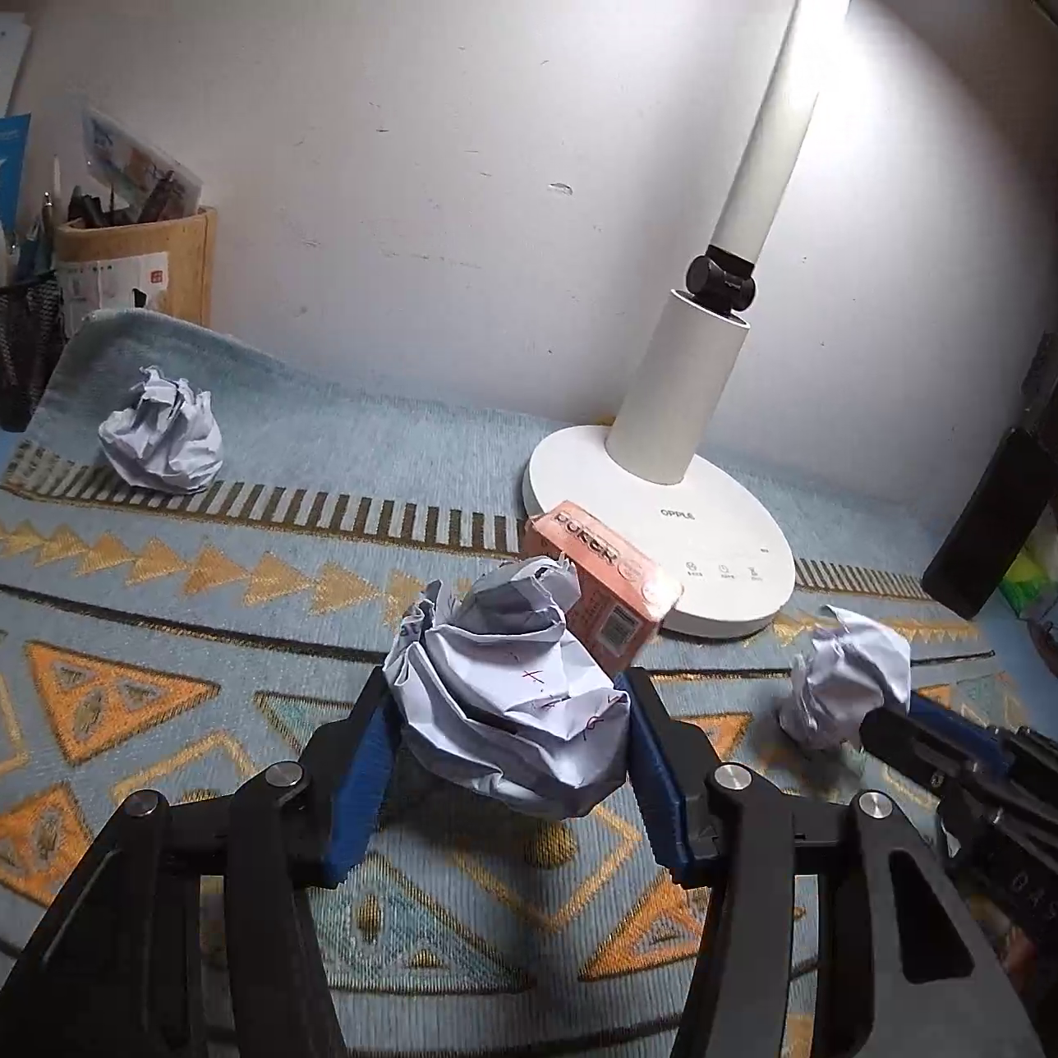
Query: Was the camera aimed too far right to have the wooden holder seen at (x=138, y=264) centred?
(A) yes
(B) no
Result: (A) yes
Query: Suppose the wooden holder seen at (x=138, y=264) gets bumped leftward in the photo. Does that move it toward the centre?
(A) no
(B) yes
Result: (A) no
